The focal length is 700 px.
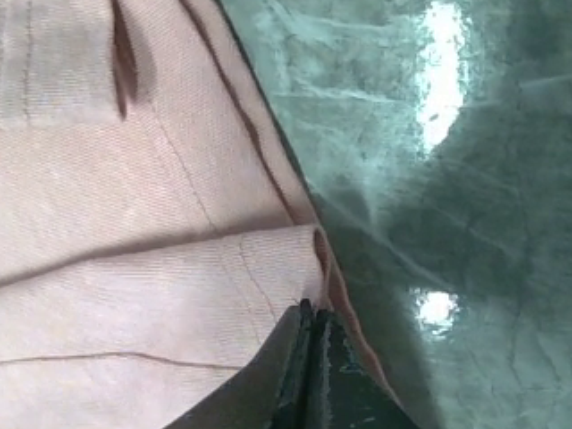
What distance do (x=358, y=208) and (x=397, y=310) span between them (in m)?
0.026

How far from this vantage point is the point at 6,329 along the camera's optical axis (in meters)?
0.208

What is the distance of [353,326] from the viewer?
0.162m

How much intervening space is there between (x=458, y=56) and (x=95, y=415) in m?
0.150

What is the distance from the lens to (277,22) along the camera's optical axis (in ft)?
0.483

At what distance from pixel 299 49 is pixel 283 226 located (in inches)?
1.58

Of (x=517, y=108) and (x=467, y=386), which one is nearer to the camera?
(x=517, y=108)

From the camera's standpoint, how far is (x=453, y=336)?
15.6cm

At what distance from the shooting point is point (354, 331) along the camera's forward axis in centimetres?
16.2

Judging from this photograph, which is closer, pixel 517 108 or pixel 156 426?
pixel 517 108

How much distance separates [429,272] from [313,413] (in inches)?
2.79

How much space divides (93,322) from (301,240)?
0.071m

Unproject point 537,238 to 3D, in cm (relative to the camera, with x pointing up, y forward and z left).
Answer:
(-0.5, 14.0, -5.2)

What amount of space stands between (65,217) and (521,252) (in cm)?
11.7

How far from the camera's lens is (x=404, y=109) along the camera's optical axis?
0.142 m

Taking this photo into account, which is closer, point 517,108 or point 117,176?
point 517,108

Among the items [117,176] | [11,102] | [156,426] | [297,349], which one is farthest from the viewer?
[156,426]

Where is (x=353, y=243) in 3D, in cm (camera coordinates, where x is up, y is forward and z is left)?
(-0.7, 15.9, -1.5)

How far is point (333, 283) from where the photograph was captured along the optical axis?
16.1cm

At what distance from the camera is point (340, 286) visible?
16.1 centimetres

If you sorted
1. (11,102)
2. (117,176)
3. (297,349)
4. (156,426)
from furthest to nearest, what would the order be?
(156,426), (117,176), (11,102), (297,349)

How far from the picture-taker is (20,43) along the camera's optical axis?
158mm

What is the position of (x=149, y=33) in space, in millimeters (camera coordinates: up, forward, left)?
(40, 157, 30)
